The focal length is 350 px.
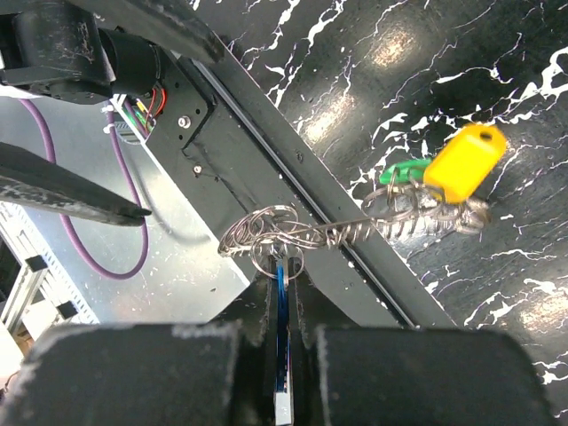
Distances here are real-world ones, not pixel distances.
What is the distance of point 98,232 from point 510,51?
55.5 centimetres

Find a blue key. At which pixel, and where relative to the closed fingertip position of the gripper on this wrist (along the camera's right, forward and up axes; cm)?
(280,297), offset (0.0, -5.2, -0.3)

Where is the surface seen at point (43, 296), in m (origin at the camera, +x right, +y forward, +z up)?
(-0.488, 0.689, -0.161)

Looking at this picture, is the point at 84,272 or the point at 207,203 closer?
the point at 207,203

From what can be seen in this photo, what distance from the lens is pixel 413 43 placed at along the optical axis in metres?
0.271

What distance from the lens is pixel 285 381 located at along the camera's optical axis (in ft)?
0.303

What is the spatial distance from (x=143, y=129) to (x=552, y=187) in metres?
0.428

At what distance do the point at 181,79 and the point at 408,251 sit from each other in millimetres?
295

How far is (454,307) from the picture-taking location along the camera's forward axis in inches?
12.10

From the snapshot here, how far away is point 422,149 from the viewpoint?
28.8 centimetres

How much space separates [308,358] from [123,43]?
1.272 ft

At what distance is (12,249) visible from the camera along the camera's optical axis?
69.7 cm

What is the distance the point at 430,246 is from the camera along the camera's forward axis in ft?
0.997

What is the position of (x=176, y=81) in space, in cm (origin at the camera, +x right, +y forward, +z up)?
(-12.2, 38.0, 14.9)

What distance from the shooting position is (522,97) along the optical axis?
0.247 metres

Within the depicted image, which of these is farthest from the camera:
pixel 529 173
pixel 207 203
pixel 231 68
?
pixel 207 203

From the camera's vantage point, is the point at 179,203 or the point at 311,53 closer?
the point at 311,53

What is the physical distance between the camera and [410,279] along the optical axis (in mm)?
323
